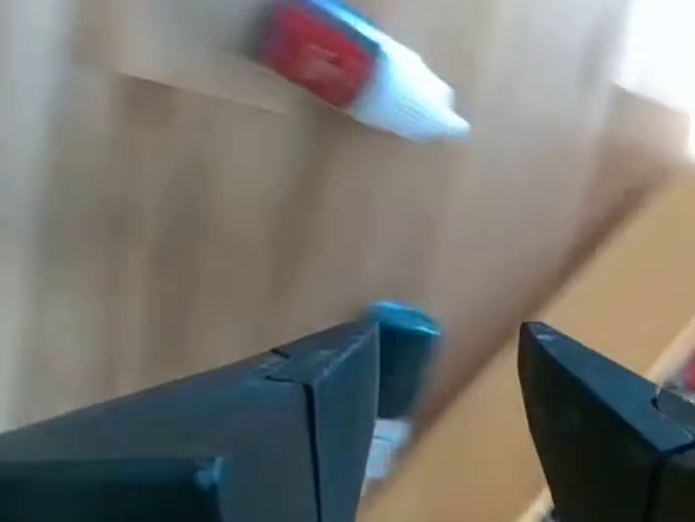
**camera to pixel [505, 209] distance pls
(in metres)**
0.142 m.

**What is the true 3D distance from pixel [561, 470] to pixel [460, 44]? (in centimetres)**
9.4 cm.

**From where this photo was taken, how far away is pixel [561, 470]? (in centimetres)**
8.3 cm.

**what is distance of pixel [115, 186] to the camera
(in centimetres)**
11.0 cm.

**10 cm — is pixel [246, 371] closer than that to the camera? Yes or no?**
Yes.

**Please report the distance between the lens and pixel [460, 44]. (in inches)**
4.9 in.

